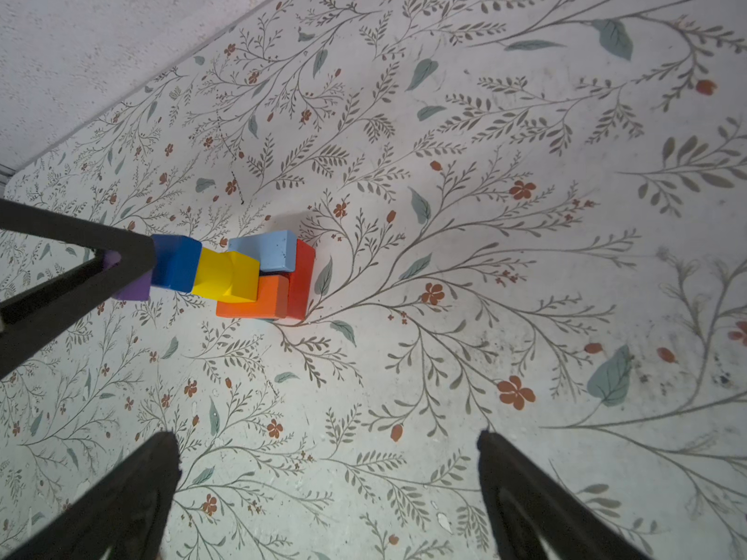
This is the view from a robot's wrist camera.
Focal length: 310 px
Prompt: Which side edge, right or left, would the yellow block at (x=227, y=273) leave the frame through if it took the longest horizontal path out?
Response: Right.

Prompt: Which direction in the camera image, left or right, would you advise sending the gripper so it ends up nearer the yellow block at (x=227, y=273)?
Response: Left.

